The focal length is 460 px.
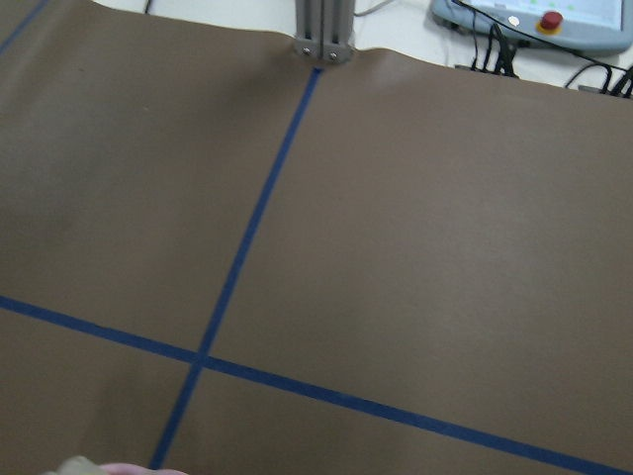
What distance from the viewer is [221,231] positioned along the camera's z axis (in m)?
0.443

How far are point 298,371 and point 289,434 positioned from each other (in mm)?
49

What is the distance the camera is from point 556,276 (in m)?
0.416

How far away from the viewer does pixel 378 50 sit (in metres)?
0.550

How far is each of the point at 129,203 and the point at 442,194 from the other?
0.315m

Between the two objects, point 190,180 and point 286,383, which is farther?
point 190,180

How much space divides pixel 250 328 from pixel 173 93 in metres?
0.296

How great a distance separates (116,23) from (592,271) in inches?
24.39

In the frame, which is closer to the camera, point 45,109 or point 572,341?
point 572,341

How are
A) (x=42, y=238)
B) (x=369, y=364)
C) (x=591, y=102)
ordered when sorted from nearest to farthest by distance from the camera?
(x=369, y=364), (x=42, y=238), (x=591, y=102)

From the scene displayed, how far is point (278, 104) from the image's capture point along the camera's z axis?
51.6 centimetres

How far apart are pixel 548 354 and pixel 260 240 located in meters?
0.272

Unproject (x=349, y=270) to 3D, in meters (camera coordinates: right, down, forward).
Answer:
(0.030, 0.032, 0.422)

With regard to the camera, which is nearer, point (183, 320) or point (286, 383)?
point (286, 383)

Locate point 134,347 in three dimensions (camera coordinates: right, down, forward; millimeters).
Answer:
(-157, 96, 391)

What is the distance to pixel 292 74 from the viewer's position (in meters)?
0.537

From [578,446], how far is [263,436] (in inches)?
9.61

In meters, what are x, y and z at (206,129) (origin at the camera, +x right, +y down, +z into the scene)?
(-0.121, -0.117, 0.501)

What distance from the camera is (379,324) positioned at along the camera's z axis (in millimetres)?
398

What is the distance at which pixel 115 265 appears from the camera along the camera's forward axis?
0.427 m

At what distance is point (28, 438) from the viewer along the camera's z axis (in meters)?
0.358

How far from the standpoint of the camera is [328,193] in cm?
46.1

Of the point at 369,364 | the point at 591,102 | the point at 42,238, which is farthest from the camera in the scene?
the point at 591,102
